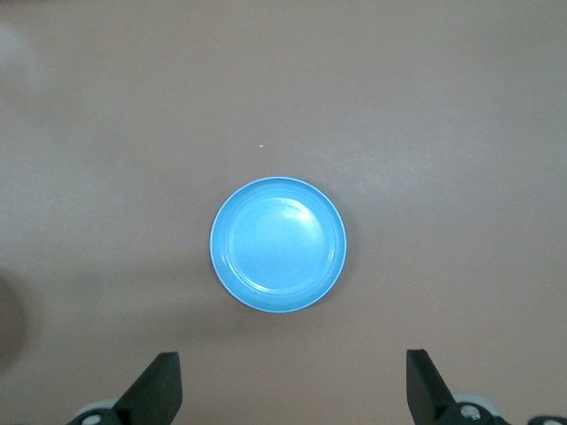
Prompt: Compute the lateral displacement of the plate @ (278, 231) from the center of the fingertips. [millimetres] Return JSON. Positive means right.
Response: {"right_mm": -46}

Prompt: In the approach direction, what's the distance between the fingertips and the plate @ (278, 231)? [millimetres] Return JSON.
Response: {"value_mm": 410}

